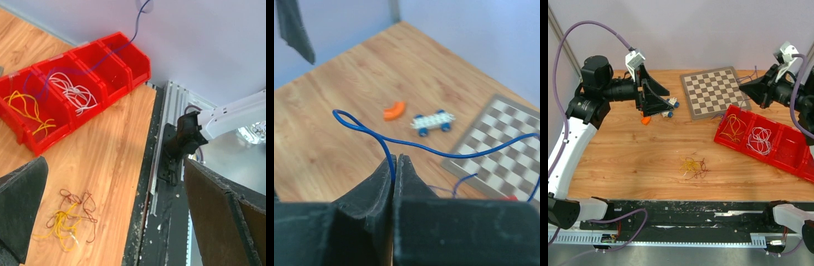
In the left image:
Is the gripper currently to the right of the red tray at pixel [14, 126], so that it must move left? yes
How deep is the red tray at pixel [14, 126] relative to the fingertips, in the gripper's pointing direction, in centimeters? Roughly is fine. The red tray at pixel [14, 126] is 26 cm ahead.
